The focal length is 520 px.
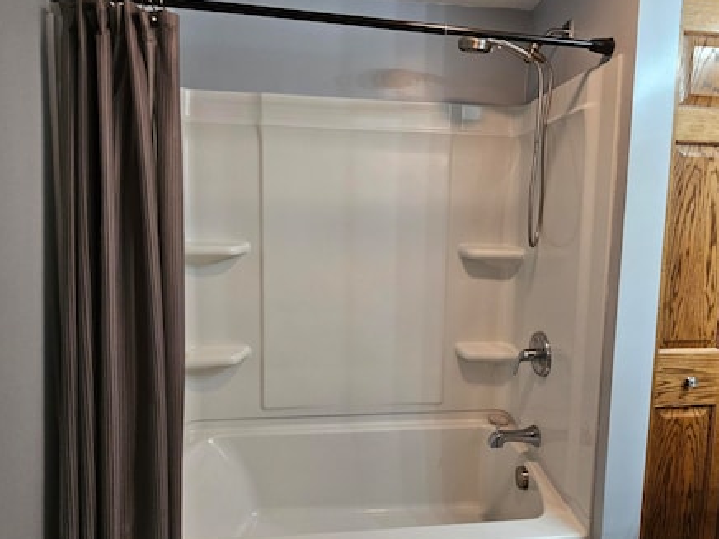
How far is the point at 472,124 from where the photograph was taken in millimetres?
2267

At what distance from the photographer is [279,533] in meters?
2.31

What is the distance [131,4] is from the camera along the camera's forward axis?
1.34m

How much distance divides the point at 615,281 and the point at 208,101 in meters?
1.72

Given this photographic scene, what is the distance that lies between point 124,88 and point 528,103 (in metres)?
1.64

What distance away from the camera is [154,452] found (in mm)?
1481

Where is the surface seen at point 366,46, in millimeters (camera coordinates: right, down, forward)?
(39, -984, 2263)

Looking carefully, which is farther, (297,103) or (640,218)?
(297,103)

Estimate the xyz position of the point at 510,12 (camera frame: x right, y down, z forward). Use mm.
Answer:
(685, -1164, 2241)

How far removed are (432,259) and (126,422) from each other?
1.38 meters

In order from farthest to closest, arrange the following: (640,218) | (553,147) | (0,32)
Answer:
1. (553,147)
2. (640,218)
3. (0,32)

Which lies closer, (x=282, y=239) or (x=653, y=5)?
(x=653, y=5)

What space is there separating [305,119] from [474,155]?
0.76m

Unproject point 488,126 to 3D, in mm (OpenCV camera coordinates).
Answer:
(589, -649, 2274)

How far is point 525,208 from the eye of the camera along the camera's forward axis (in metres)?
2.24

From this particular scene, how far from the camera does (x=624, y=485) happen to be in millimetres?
1527

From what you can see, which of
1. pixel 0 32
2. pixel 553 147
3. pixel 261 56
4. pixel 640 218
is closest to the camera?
pixel 0 32

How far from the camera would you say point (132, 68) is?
1.33 m

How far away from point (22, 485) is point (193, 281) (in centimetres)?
112

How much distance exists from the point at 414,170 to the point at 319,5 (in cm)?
82

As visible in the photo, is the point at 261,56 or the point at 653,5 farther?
the point at 261,56

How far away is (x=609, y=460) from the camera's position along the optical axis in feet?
4.98

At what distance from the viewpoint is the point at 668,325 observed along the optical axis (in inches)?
59.3
